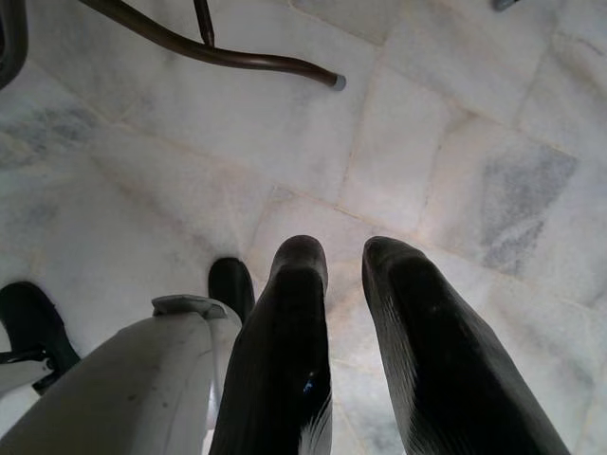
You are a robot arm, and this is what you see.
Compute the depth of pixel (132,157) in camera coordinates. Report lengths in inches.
Approx. 23.9 in.
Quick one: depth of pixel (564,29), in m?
Approx. 0.684 m.
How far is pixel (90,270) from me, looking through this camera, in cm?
Approx. 60.2 cm.
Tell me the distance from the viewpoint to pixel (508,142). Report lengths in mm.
Approx. 685 mm.
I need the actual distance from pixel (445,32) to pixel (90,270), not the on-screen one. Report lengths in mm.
Approx. 714 mm.
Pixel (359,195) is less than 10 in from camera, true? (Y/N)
N.
